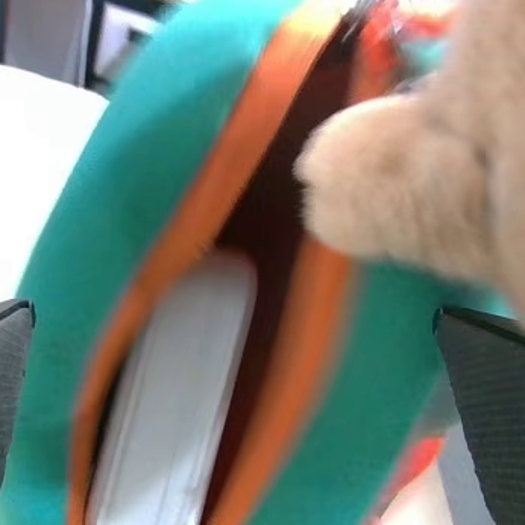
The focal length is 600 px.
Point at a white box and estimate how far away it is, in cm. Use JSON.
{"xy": [178, 419], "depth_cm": 12.3}
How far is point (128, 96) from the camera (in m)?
0.111
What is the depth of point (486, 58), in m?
0.075
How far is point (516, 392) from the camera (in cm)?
7.9
